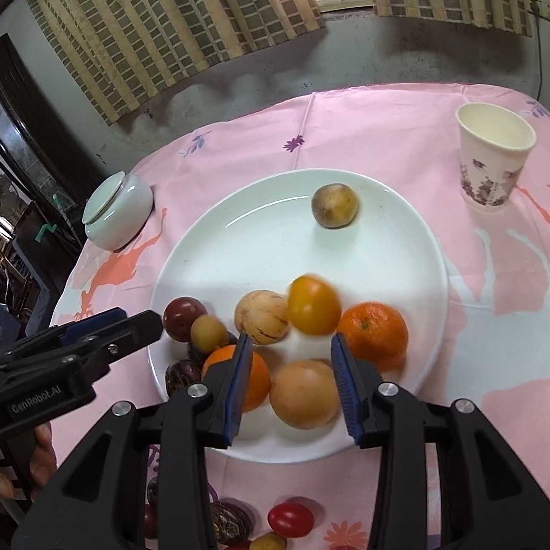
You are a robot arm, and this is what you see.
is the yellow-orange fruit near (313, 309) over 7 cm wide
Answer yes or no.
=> No.
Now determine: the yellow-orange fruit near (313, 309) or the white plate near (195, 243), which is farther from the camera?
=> the white plate
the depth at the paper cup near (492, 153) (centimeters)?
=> About 13.5 cm.
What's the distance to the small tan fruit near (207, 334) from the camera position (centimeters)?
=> The camera is 17.6 cm from the small tan fruit near (207, 334).
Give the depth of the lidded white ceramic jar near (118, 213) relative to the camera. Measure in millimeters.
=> 326 mm, roughly.
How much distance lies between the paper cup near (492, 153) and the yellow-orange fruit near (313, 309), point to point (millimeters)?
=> I'd say 177 mm.
